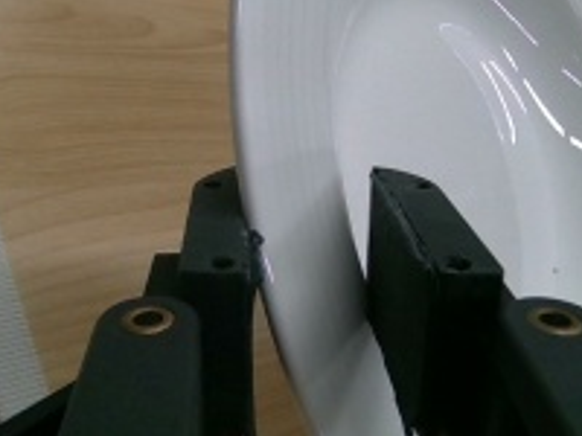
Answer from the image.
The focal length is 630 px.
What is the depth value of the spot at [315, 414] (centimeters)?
8.9 cm.
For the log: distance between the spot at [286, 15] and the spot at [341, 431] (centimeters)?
6.2 cm.
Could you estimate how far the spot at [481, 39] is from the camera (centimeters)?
18.7 cm.
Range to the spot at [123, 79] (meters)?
0.267 m.
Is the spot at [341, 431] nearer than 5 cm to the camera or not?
No.
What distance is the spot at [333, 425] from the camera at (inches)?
3.6 in.
